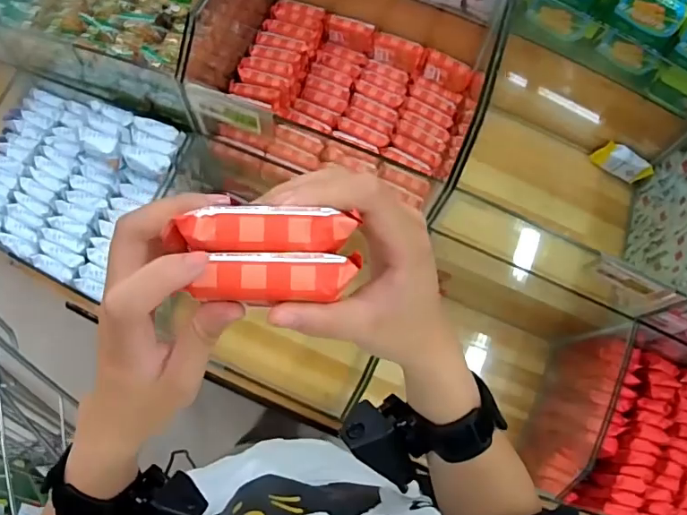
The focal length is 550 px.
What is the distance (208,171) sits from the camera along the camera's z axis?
0.686 metres

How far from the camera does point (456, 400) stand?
30.9 cm

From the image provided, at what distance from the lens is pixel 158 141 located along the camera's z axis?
0.615m

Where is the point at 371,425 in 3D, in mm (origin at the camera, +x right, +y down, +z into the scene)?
(19, 102, 324)

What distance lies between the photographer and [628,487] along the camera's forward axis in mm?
623

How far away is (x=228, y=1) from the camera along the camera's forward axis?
574mm

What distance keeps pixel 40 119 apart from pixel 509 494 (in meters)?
0.723

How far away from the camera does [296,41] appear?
0.662 metres

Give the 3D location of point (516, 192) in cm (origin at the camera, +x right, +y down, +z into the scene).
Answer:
(23.4, -8.4, 70.9)

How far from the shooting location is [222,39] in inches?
23.73

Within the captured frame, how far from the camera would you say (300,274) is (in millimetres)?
222

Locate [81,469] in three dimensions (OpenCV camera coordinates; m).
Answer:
(-0.143, 0.122, 0.269)

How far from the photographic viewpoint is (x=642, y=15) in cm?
48.7

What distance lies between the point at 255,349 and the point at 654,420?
0.602m
